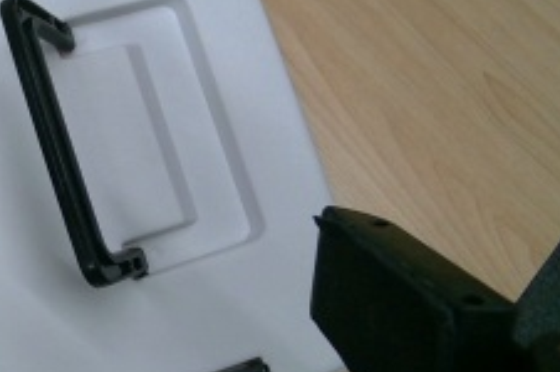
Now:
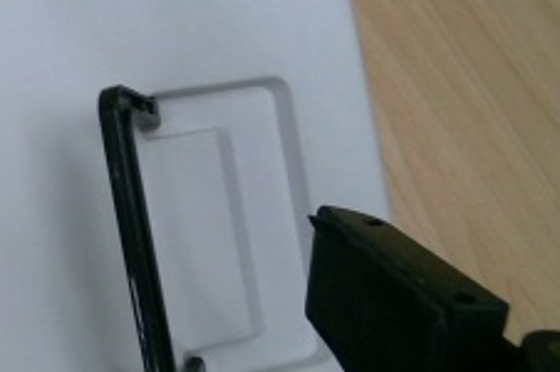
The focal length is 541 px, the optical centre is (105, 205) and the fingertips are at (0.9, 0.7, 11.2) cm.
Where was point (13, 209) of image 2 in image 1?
out of view
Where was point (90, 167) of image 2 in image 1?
[11, 90]
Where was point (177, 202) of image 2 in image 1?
[98, 110]
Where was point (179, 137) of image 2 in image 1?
[94, 54]
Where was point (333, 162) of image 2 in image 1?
[237, 59]
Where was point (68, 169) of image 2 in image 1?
out of view
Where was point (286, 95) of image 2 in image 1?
[185, 8]
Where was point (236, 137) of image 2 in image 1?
[146, 49]
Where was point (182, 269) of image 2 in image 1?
[110, 168]
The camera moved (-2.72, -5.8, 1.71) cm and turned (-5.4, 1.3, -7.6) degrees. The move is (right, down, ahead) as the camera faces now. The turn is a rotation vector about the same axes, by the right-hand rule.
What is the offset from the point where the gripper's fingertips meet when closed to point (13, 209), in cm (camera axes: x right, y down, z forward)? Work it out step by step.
In image 1: out of view, so can't triangulate
Depth by eye ≈ 18.8 cm
Right of the camera = (x - centre x) × depth / focal length = (13 - 105) × 18.8 / 541 = -3.2 cm
Down from the camera = (y - centre y) × depth / focal length = (209 - 205) × 18.8 / 541 = 0.1 cm
Offset = (right, down, depth) - fingertips = (-3.2, 0.1, 18.8) - (0.9, 0.7, 11.2) = (-4.1, -0.6, 7.6) cm
Between the fingers? no
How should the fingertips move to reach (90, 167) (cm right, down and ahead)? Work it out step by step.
In image 1: (11, 90)
Lens distortion: small
Without the rotation = (11, 90) rotated by (5.4, -1.3, 7.6) degrees = (16, 22)
Parallax in y = 22 - 167 = -145 px
Pixels from centre = 22 - 205 = -183 px
Depth = (focal length × move down - pixels from centre × move ahead) / parallax = (541 × (-5.8) - (-183) × 1.71) / (-145) = (-3137.8 - (-312.93)) / (-145) = -2824.87 / (-145) = 19.5 cm
Right of the camera = (x - centre x) × depth / focal length = (90 - 105) × 19.5 / 541 = -0.5 cm
Down from the camera = (y - centre y) × depth / focal length = (167 - 205) × 19.5 / 541 = -1.4 cm
Offset = (right, down, depth) - fingertips = (-0.5, -1.4, 19.5) - (0.9, 0.7, 11.2) = (-1.4, -2.1, 8.3) cm
Between the fingers? no
